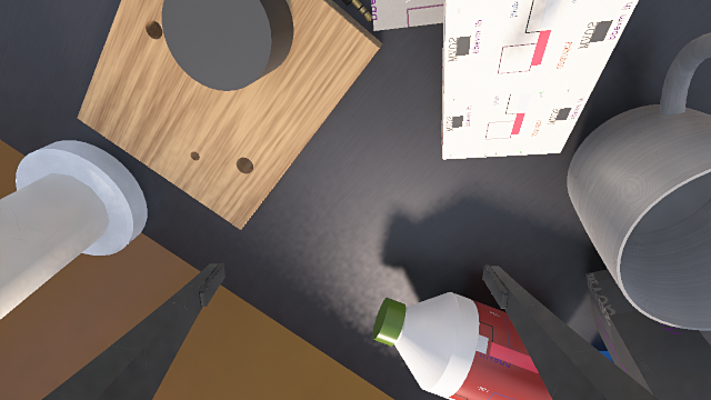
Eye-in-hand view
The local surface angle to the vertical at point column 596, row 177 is 3°.
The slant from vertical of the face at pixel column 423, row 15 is 90°.
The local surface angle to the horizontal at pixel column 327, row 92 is 0°.
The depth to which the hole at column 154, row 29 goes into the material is 0.4 inches.
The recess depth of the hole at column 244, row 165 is 0.3 inches.
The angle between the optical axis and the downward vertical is 30°.
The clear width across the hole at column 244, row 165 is 0.5 inches.
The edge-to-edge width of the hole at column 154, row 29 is 0.4 inches.
